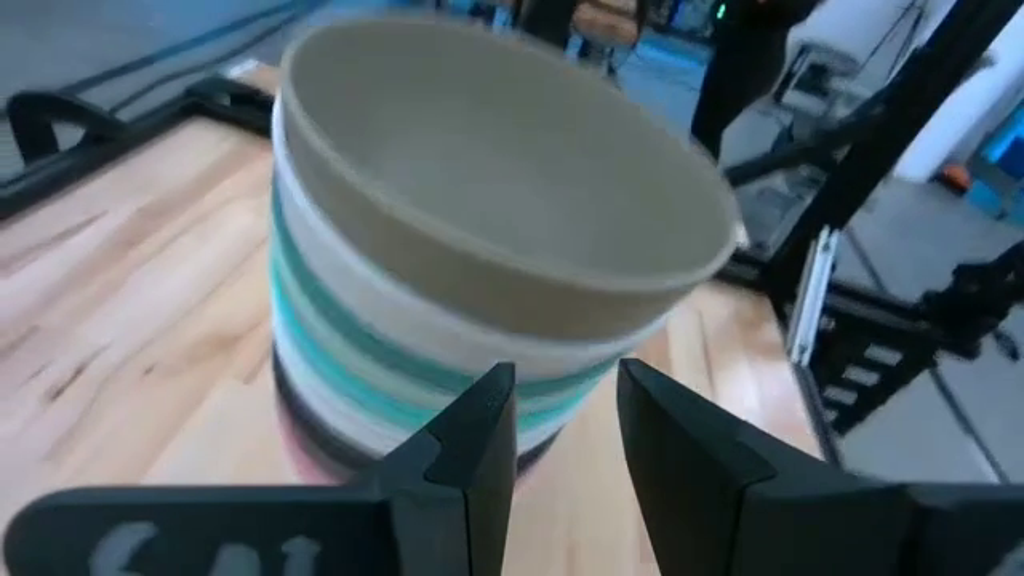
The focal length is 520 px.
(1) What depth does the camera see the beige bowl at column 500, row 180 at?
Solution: The beige bowl at column 500, row 180 has a depth from the camera of 0.230 meters.
